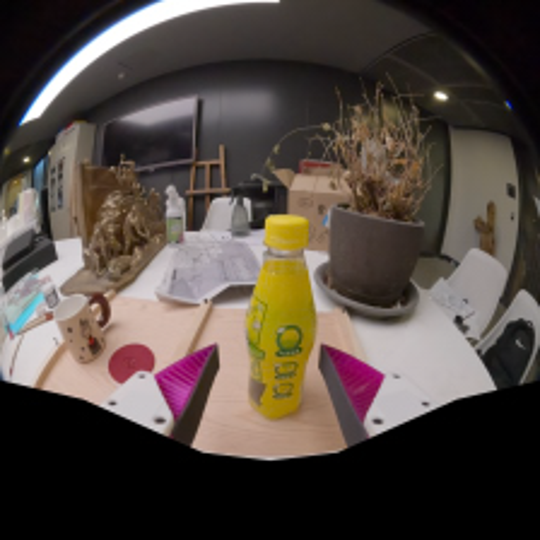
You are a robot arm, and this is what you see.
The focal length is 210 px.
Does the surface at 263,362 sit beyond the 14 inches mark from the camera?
No.
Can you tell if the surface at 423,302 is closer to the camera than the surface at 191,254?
Yes.
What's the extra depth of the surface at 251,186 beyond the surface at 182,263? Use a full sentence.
From the viewpoint, the surface at 251,186 is farther than the surface at 182,263 by approximately 50.8 inches.
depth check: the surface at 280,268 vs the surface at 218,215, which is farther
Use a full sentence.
Comparing the surface at 280,268 with the surface at 218,215, the object at greater depth is the surface at 218,215.
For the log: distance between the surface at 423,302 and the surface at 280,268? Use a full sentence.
The 3D distance between the surface at 423,302 and the surface at 280,268 comes to 19.8 inches.
